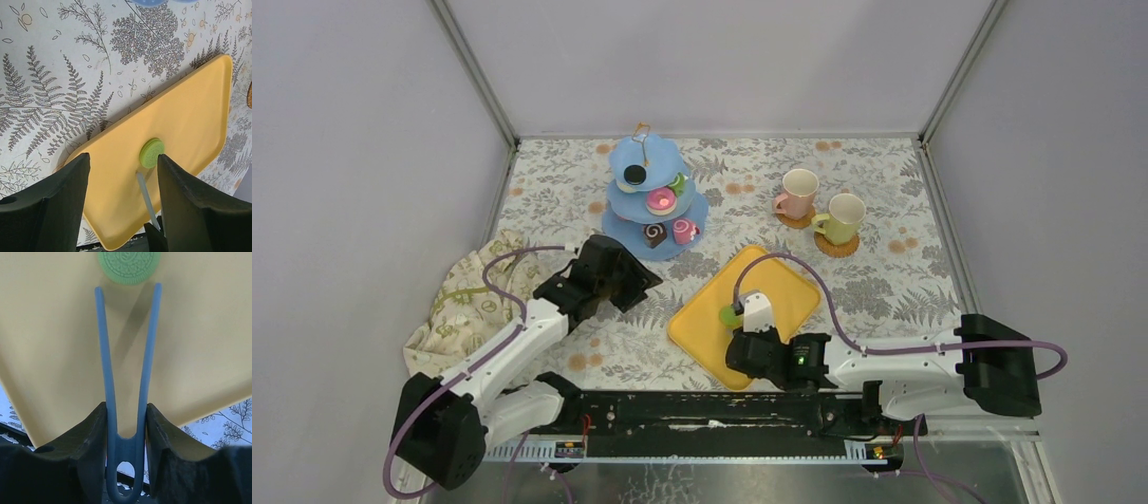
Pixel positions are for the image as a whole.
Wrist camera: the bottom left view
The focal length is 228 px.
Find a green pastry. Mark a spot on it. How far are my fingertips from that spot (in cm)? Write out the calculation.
Where the fingertips would meet: at (127, 408), depth ≈ 14.9 cm
Green pastry: at (129, 265), depth ≈ 15.9 cm
Forward = object depth − fingertip depth = 15.9 − 14.9 = 1.0 cm
Right of the fingertips ≈ 0.2 cm
Down from the fingertips ≈ -9.9 cm
Total distance = √(forward² + right² + down²) = √(1.0² + 0.2² + (-9.9)²) = 10.0 cm
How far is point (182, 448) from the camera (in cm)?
7.4
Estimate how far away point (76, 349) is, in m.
0.18
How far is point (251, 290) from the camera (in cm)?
16.7
